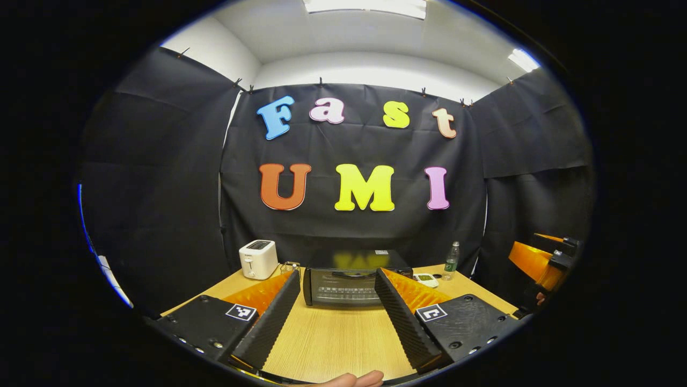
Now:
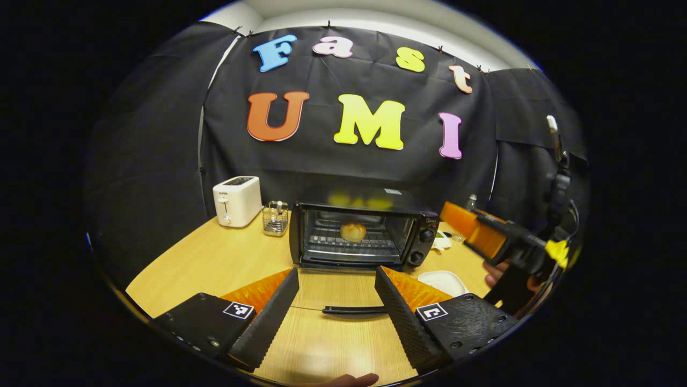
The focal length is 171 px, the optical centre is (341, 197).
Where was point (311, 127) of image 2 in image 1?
[315, 197]
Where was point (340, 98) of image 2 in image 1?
[337, 168]
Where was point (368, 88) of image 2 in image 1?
[360, 155]
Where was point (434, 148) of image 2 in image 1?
[422, 204]
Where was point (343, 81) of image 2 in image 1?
[338, 150]
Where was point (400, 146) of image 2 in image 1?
[392, 207]
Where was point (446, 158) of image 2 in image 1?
[434, 210]
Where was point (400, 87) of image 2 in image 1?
[388, 149]
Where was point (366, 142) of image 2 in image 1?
[362, 207]
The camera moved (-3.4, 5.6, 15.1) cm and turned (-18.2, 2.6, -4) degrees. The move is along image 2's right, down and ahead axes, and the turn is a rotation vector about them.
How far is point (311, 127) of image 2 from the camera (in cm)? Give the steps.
Same point in image 1: (315, 197)
Lens distortion: too large to triangulate
Depth ≈ 68.0 cm
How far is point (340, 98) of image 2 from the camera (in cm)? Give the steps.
Same point in image 1: (337, 168)
Lens distortion: too large to triangulate
Depth ≈ 65.0 cm
